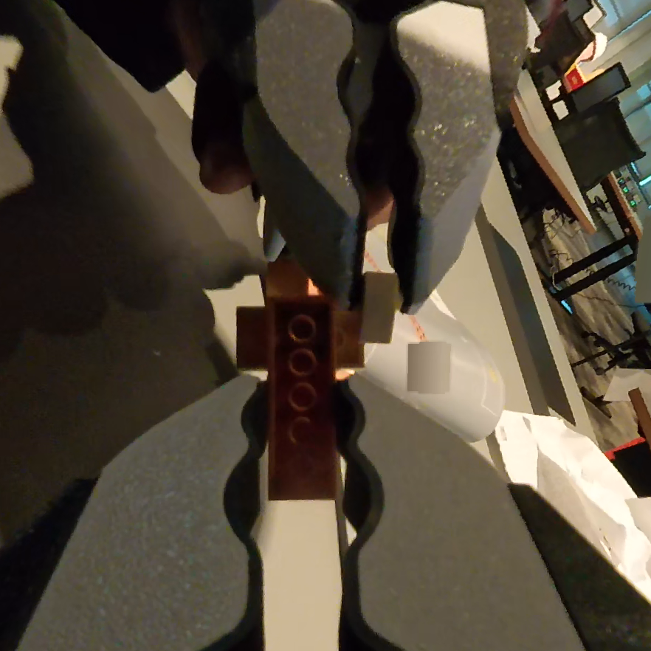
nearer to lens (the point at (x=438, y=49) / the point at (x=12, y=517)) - the point at (x=12, y=517)
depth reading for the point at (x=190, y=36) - 23.5cm
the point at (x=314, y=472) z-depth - 13.2cm
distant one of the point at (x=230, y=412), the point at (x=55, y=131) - the point at (x=55, y=131)
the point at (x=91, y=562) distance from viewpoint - 7.4cm
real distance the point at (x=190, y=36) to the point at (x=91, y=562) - 20.9cm
